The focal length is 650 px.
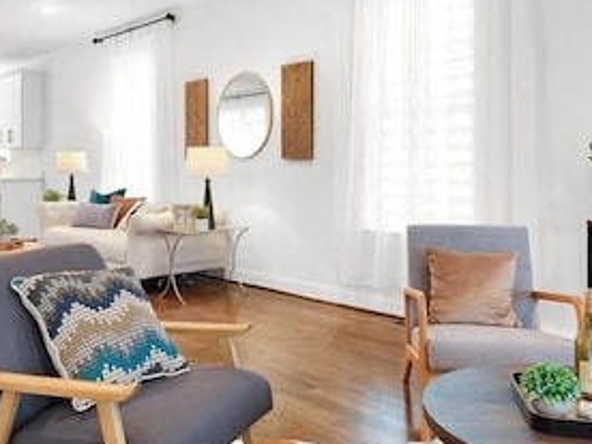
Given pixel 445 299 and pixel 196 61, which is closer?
pixel 445 299

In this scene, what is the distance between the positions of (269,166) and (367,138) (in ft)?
3.97

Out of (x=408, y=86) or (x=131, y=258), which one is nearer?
(x=408, y=86)

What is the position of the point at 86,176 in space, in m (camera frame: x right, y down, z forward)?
(-2.71, -0.59, 8.16)

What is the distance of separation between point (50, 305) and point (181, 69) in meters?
4.95

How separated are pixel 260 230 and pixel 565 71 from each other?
2.91 m

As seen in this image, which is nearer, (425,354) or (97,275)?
(97,275)

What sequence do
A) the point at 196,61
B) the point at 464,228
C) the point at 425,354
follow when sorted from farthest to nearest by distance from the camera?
the point at 196,61
the point at 464,228
the point at 425,354

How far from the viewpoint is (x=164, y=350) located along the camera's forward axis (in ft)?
7.01

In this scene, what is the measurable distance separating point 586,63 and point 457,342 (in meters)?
1.97

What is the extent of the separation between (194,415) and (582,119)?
9.69ft

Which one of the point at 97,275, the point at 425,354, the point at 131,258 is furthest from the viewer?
the point at 131,258

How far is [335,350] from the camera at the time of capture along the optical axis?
4.02 metres

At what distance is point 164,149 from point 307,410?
426 centimetres

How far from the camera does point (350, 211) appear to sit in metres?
4.91

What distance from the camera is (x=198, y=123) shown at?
6.30 m

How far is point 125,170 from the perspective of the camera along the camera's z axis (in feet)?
24.0

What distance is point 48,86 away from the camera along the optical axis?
29.0 feet

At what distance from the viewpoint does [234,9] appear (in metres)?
5.89

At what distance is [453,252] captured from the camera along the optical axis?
3.26 meters

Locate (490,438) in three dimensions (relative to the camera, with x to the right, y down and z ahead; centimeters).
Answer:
(47, 53, 167)

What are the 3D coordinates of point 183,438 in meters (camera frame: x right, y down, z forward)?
(-0.31, 0.57, 1.75)

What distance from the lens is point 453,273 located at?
316 centimetres
